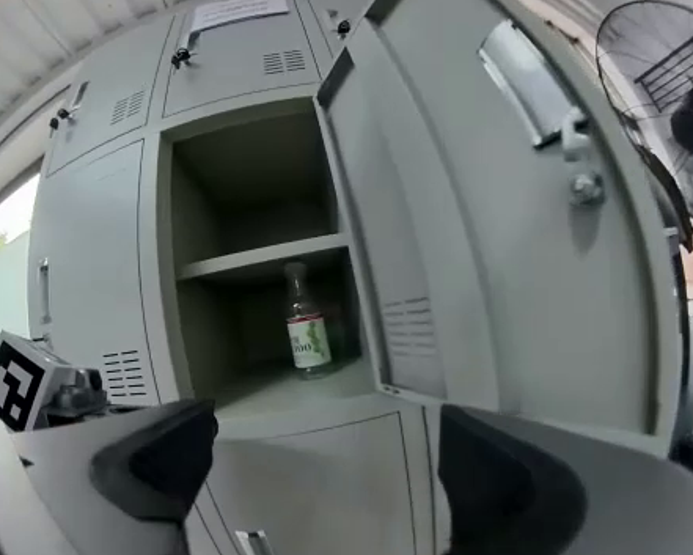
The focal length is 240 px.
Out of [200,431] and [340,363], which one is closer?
[200,431]

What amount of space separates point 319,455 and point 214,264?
0.942 ft

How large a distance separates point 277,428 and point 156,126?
1.545ft

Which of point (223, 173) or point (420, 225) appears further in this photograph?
point (223, 173)

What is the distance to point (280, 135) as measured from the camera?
37.6 centimetres

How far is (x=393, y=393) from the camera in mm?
237

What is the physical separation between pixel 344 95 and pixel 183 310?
1.239ft

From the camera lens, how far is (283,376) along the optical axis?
412 mm

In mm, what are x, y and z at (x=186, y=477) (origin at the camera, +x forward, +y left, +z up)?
(48, 47, -61)

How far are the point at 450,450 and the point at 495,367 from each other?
104 mm

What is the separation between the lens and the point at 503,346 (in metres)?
0.146

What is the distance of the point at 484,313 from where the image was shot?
0.507ft

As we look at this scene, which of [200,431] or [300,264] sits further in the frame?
[300,264]

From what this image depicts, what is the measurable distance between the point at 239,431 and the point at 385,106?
0.386 metres

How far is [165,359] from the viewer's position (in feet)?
0.757

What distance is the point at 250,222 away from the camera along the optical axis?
64.5cm

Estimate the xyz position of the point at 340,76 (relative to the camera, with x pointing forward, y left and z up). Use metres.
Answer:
(0.262, 0.003, 0.266)

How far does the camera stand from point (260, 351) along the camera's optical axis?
2.051ft

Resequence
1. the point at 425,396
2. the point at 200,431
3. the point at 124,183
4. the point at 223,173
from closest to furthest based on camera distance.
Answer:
the point at 200,431 → the point at 425,396 → the point at 124,183 → the point at 223,173

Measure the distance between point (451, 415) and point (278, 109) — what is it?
1.347ft

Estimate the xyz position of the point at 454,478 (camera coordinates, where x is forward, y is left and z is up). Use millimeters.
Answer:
(64, -39, -69)

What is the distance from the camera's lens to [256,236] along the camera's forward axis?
2.108 ft

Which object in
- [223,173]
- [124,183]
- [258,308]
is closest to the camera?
[124,183]
